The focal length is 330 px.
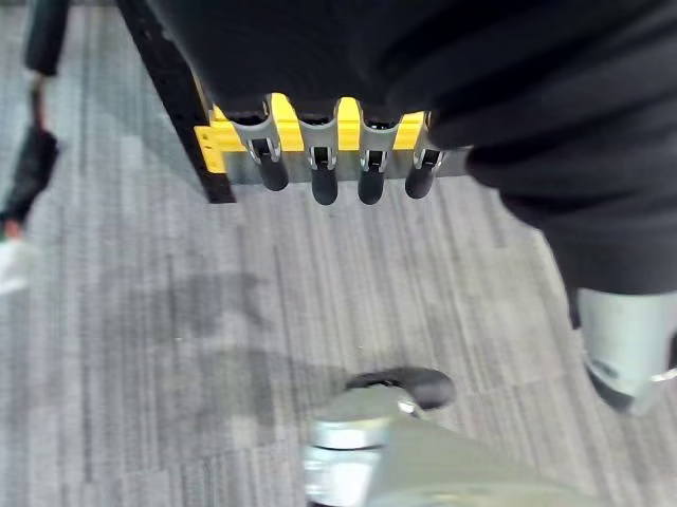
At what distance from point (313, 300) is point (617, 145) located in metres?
0.56

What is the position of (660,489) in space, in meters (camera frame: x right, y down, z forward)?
(0.612, 0.422, 0.629)

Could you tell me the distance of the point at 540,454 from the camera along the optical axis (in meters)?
0.61

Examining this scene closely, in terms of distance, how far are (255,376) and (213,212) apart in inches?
12.15

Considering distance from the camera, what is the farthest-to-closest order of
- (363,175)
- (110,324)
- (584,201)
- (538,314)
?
(538,314)
(110,324)
(363,175)
(584,201)

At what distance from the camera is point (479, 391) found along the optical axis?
24.51 inches

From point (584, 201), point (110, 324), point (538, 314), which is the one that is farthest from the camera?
point (538, 314)

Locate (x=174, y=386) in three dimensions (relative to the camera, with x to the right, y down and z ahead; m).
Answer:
(-0.281, 0.185, 0.541)

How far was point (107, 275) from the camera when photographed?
55.9cm

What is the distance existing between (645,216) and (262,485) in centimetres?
61.7

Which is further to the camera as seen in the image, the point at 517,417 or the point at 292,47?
the point at 517,417

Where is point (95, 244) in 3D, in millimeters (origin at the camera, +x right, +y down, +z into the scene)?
(-427, -49, 566)

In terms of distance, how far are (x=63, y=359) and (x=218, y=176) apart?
379 millimetres

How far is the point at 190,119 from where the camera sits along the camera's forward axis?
0.45m

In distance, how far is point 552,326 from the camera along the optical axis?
0.68 meters

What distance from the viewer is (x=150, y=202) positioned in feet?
1.98

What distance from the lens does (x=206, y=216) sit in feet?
2.01

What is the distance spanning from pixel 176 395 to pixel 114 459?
124 millimetres

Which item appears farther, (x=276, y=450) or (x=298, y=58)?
(x=276, y=450)

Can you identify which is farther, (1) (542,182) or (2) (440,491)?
(2) (440,491)

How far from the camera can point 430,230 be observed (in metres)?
0.69

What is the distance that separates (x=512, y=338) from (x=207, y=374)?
576 mm

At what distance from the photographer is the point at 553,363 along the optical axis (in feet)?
2.17
